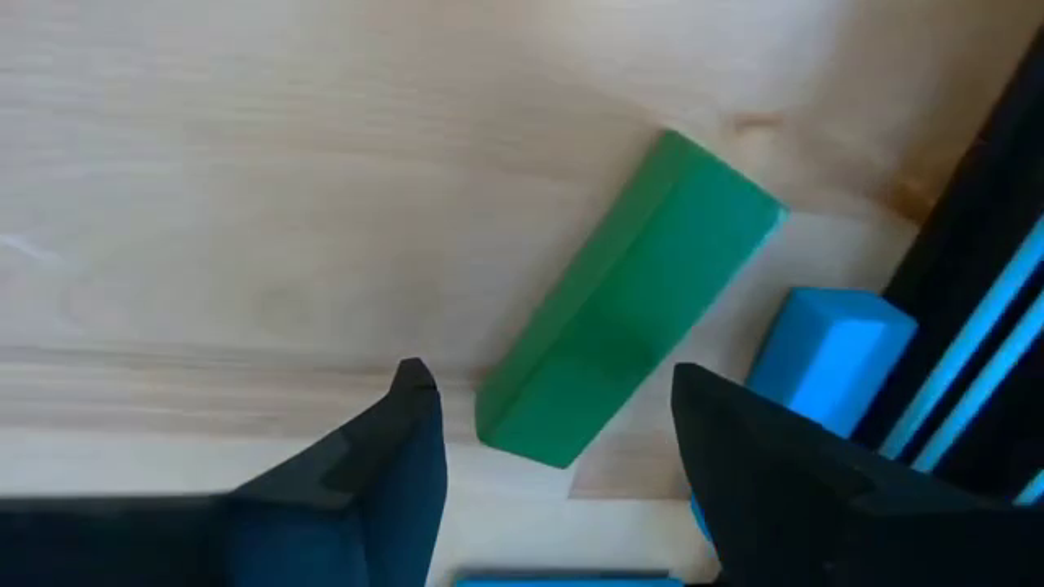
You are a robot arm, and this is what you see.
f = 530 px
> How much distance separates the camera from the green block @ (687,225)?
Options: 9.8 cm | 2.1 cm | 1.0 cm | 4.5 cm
9.8 cm
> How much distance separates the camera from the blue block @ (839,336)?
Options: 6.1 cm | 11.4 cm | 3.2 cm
11.4 cm
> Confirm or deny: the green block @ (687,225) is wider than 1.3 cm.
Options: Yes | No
Yes
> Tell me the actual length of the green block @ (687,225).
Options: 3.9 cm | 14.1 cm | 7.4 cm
7.4 cm
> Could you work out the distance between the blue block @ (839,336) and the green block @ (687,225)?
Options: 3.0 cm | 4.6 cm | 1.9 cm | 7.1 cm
4.6 cm
